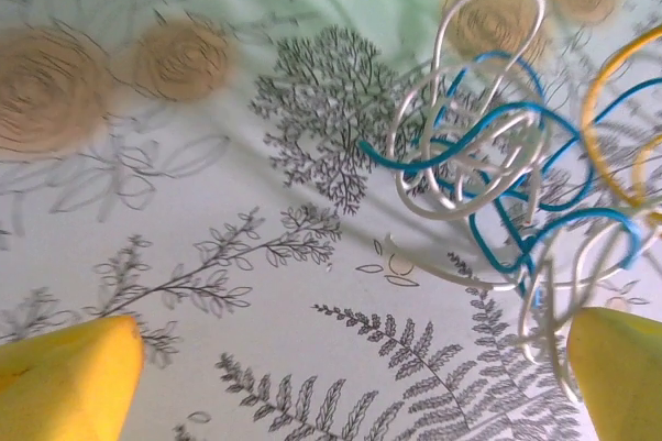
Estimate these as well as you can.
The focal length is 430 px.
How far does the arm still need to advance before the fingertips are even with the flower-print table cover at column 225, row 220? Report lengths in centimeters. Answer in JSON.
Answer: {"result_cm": 3.5}
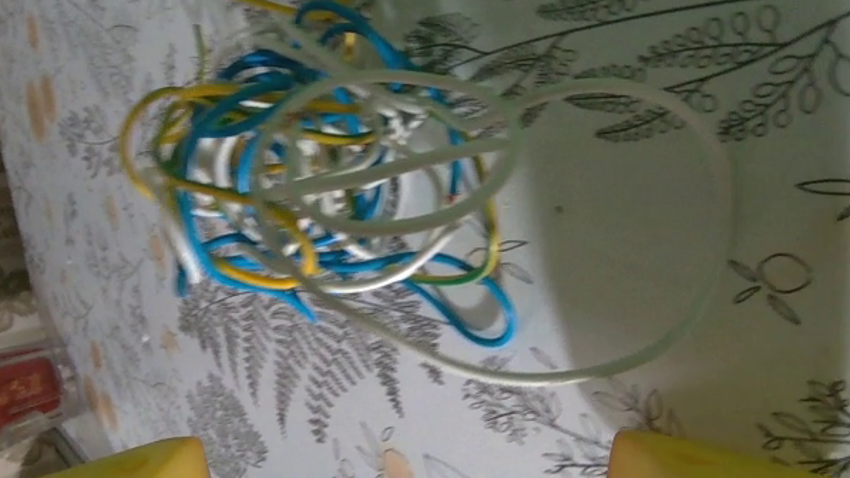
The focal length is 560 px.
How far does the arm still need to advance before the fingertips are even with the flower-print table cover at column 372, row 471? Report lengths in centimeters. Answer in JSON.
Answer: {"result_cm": 4.6}
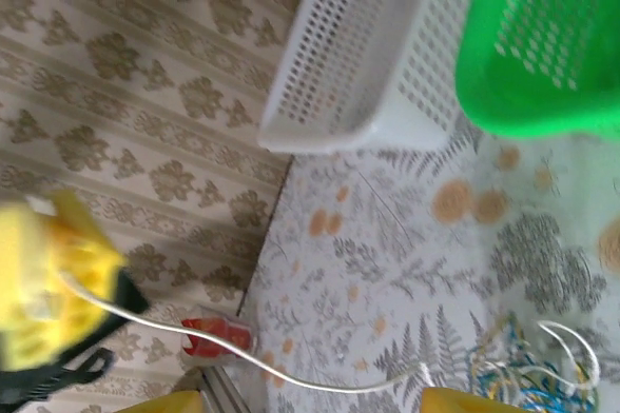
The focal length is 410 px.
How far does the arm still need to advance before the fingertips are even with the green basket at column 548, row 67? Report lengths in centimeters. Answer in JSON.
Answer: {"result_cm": 21.6}
